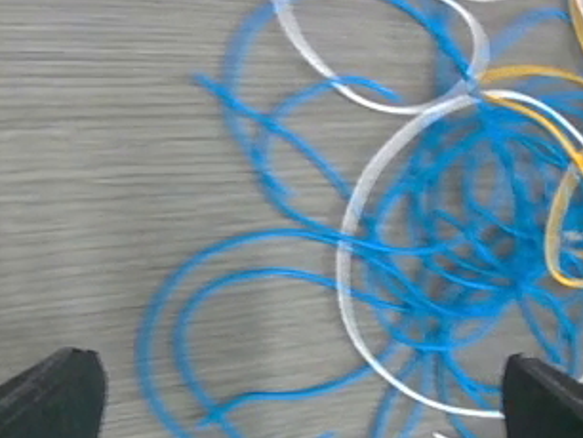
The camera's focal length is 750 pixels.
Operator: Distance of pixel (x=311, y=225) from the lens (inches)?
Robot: 10.3 inches, roughly.
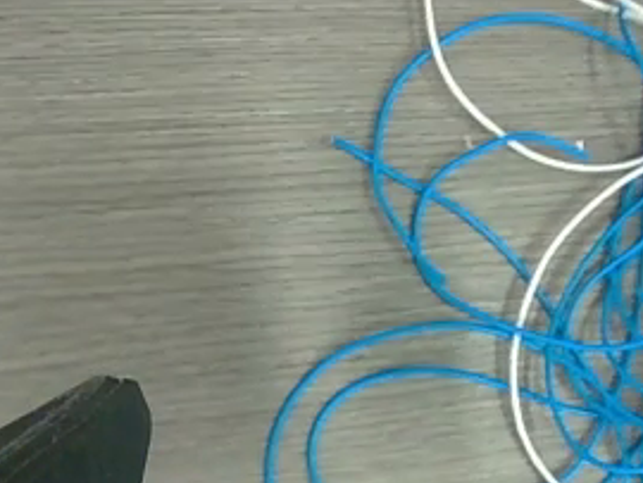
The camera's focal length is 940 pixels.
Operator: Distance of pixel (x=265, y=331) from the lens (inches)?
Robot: 10.2 inches, roughly.
